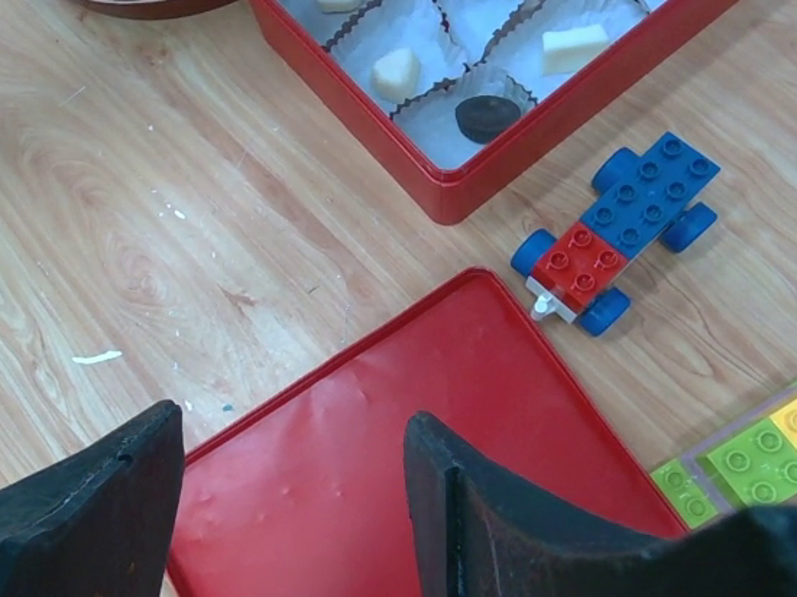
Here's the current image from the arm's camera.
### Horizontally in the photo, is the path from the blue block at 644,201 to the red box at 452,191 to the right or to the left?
Left

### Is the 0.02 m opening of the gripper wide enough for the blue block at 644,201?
No

